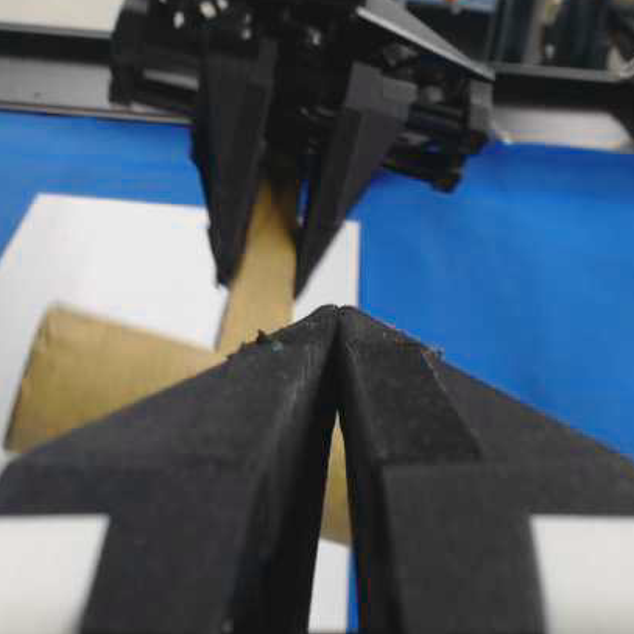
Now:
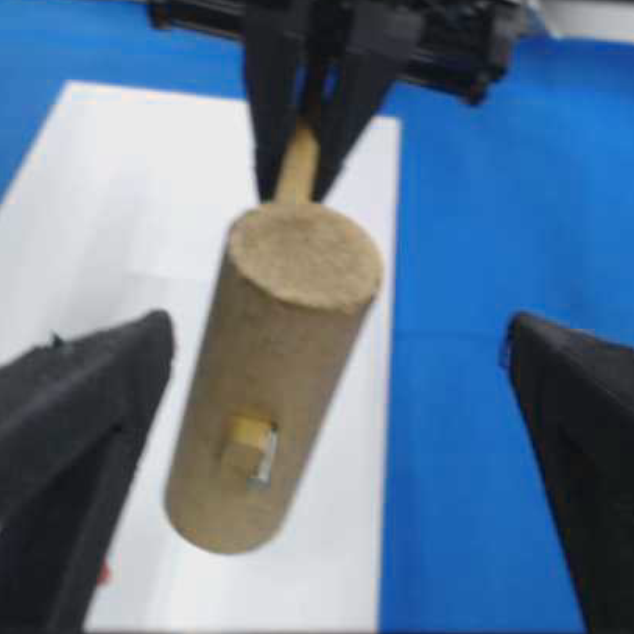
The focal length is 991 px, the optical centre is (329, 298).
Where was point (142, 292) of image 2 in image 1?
hidden
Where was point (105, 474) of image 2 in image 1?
on the gripper
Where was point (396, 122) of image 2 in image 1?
[358, 226]
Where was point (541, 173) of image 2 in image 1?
[499, 271]
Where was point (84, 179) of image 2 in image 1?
[54, 287]
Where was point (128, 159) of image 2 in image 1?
[97, 267]
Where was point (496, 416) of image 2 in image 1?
hidden
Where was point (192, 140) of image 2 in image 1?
[159, 248]
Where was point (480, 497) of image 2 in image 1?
hidden
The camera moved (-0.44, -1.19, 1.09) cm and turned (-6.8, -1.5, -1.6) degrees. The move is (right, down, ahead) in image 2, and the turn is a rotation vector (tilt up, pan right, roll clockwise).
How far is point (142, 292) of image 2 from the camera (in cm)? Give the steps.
In image 1: hidden, so can't triangulate
Estimated depth: about 50.1 cm
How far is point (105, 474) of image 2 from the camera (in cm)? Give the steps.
In image 1: it moves with the camera, so can't triangulate
Estimated depth: about 13.9 cm
